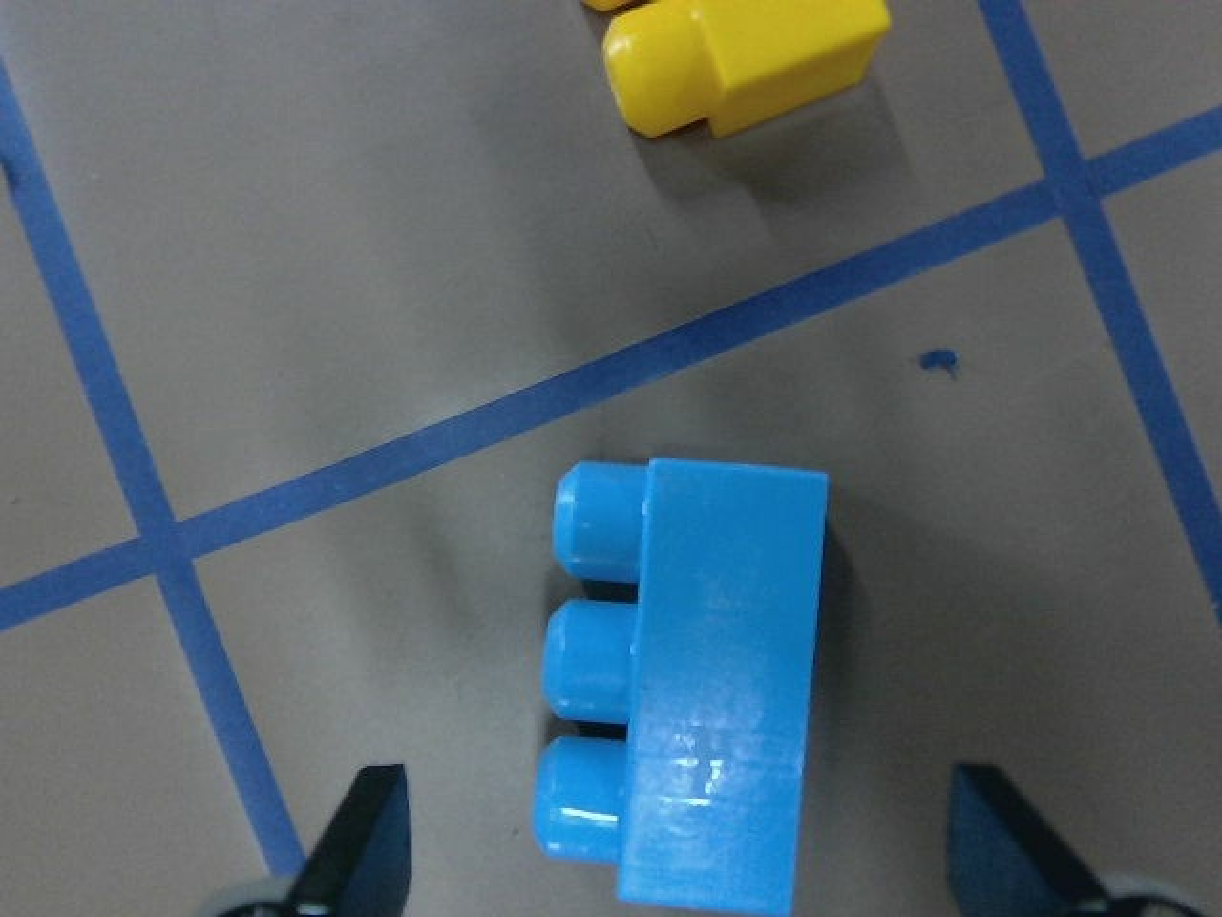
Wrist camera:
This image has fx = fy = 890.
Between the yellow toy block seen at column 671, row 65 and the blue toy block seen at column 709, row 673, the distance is 13.0 cm.
